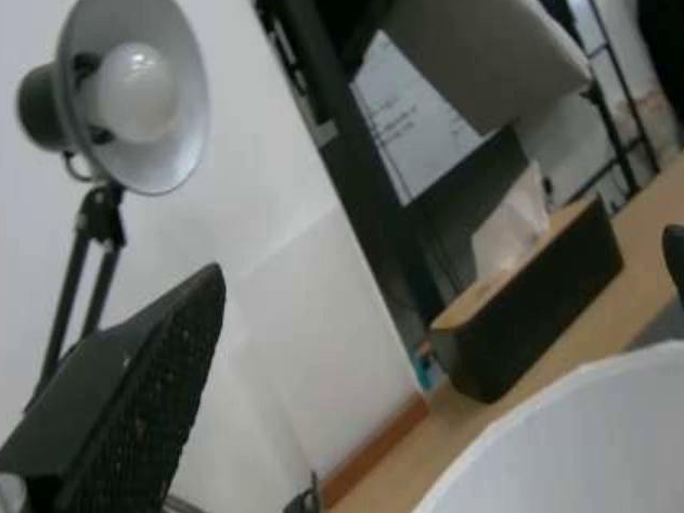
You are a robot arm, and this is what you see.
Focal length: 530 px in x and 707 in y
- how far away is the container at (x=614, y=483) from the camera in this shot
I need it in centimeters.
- 30.7 centimeters.
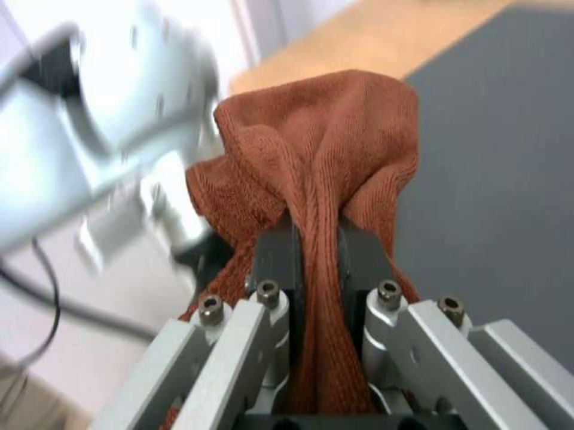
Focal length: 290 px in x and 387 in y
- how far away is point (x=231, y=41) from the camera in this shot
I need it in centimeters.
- 65.6 centimeters.
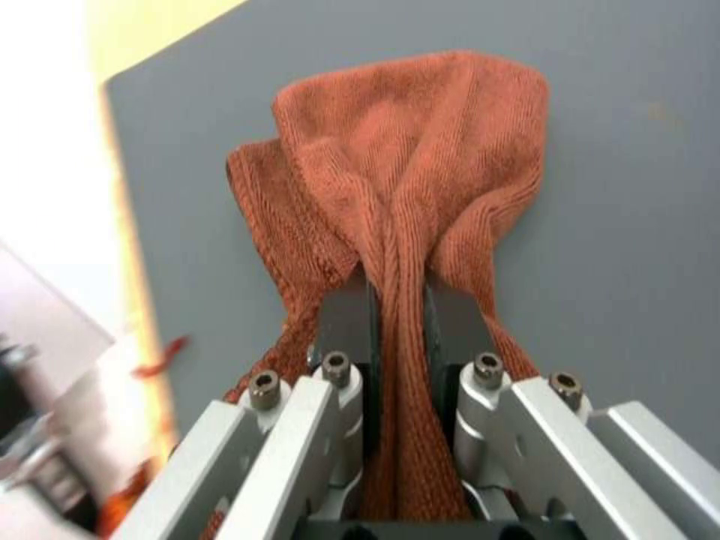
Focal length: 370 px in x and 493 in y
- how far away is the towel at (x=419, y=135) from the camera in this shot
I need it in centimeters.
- 16.3 centimeters.
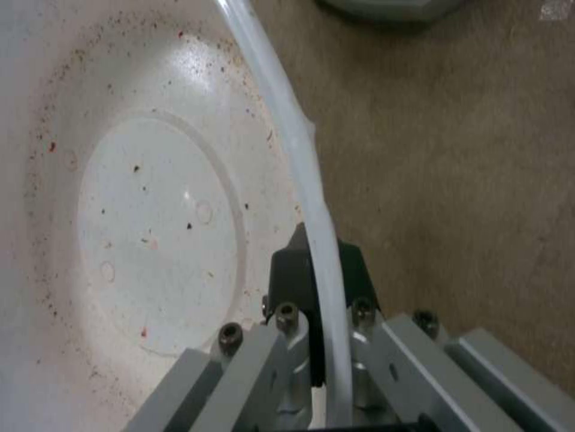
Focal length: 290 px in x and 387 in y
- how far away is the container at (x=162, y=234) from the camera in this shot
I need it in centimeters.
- 18.3 centimeters.
